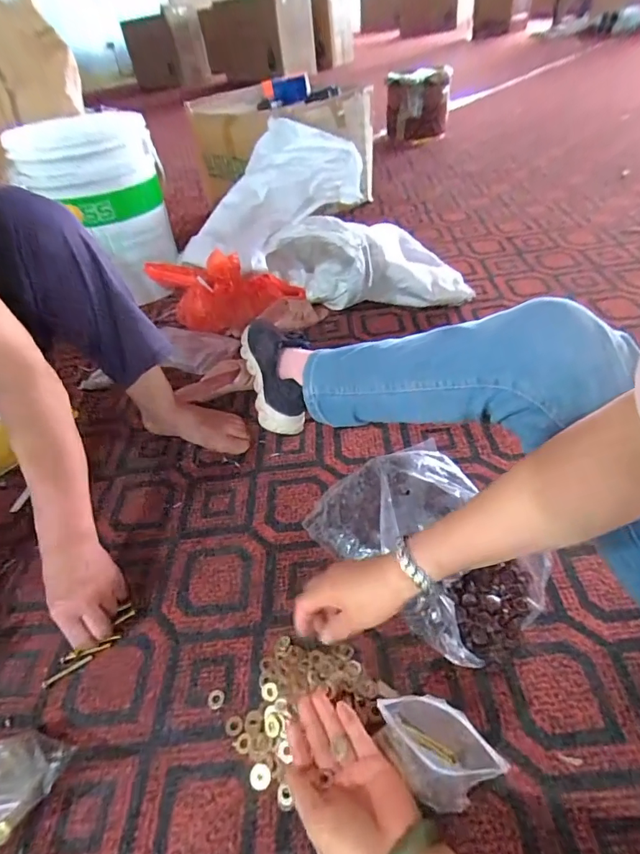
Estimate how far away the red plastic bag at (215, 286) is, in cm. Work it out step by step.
Edges: (145, 265), (304, 298)
Real size ≈ 37.0 cm
Apparent size = sqrt((304 - 145)^2 + (298 - 265)^2) = 162 px
Focal length ≈ 430 px
Depth = focal length * real size / apparent size = 430 * 37.0 / 162 = 98.2 cm
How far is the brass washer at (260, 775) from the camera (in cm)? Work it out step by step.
Edges: (260, 763), (260, 791)
Real size ≈ 2.7 cm
Apparent size = 791 - 763 = 28 px
Depth = focal length * real size / apparent size = 430 * 2.7 / 28 = 41.5 cm
